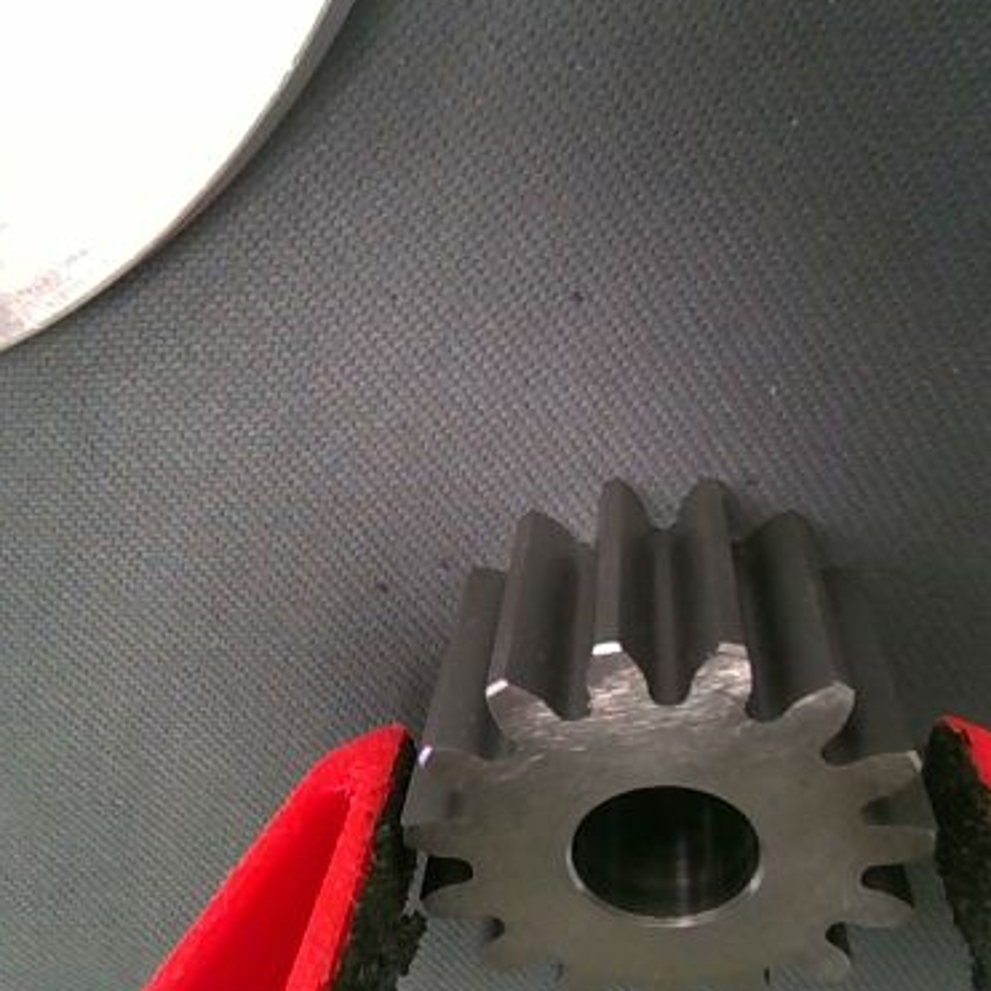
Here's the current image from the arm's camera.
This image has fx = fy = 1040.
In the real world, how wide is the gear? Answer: 35 millimetres or so.
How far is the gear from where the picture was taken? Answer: 77 millimetres or so.
